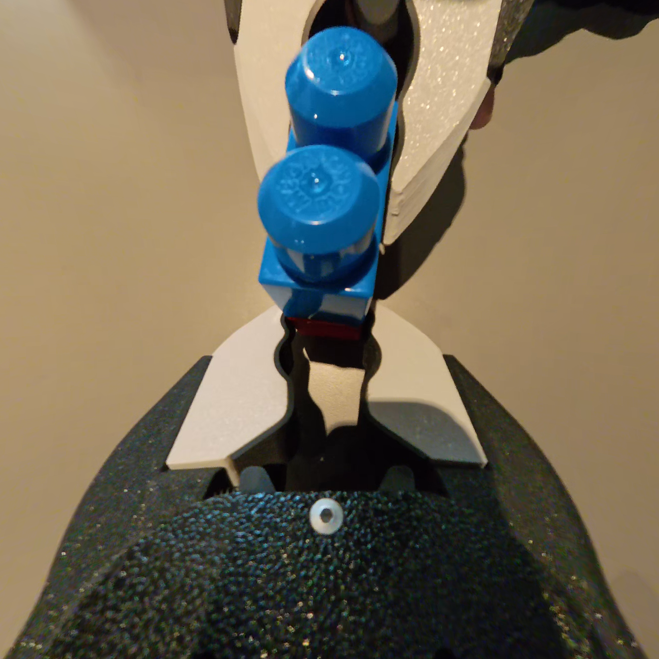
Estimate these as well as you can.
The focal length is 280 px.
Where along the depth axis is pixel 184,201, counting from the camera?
The camera is 167 mm from pixel 184,201.
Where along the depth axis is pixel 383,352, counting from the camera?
The camera is 95 mm from pixel 383,352.
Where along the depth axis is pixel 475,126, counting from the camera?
The camera is 168 mm from pixel 475,126.
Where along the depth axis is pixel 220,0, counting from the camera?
The camera is 199 mm from pixel 220,0.
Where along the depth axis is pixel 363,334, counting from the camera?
The camera is 132 mm from pixel 363,334.
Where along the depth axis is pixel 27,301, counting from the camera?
The camera is 157 mm from pixel 27,301.
